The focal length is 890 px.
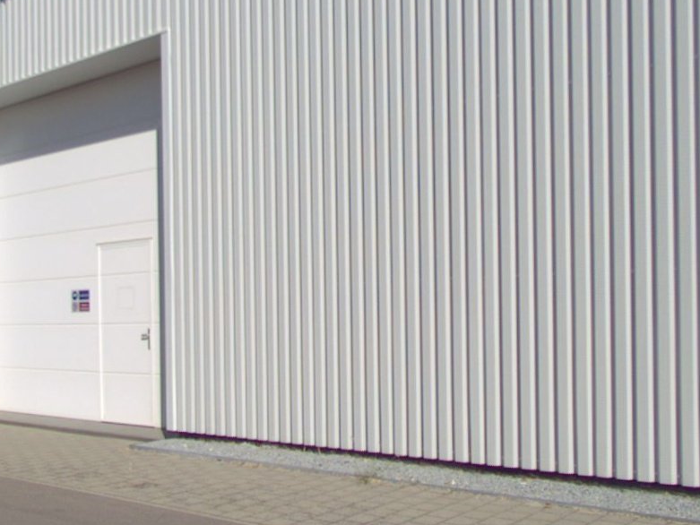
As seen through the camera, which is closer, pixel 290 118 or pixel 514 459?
pixel 514 459

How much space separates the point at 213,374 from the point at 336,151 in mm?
2601

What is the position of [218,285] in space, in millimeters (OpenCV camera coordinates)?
(-1351, 228, 9027)

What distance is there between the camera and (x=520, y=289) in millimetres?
7024

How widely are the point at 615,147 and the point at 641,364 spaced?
1.52 meters

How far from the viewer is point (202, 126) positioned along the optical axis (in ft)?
30.3

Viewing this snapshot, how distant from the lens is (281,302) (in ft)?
27.9

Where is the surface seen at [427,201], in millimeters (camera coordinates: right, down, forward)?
(635, -493, 7533)

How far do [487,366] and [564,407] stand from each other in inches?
27.3

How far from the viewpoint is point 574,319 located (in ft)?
22.0

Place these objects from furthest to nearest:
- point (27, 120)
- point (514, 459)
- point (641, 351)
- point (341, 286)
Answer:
point (27, 120) > point (341, 286) > point (514, 459) > point (641, 351)

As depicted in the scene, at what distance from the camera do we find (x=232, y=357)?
8889mm

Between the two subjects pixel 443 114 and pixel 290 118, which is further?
pixel 290 118

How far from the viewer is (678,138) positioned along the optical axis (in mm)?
6336

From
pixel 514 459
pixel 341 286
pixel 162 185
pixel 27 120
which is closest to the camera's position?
pixel 514 459

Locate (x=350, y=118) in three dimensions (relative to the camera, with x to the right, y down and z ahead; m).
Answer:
(0.00, -1.24, 8.08)

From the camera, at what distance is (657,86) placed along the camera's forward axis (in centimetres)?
646

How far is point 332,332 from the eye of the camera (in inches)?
319

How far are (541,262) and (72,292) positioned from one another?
7106mm

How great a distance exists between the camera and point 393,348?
770cm

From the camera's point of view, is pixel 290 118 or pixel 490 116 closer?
pixel 490 116

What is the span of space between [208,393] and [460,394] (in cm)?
295

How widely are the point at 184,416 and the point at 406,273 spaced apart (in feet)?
10.3
